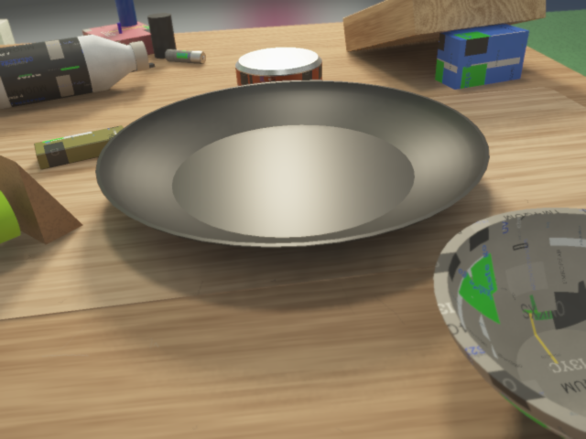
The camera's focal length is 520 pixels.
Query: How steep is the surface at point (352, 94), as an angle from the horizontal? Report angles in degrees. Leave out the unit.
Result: 34
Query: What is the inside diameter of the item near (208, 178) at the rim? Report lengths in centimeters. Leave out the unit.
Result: 24.9
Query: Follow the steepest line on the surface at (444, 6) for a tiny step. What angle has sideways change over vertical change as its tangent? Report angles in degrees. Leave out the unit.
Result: 18
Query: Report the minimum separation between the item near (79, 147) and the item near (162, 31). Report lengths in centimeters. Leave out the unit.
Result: 25.9
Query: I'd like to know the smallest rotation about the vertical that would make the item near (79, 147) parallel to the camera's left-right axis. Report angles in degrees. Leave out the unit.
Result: 27
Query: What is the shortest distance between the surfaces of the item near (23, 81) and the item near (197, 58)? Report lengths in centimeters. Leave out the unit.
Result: 6.2
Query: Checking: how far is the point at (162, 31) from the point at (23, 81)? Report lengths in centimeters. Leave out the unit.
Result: 20.0
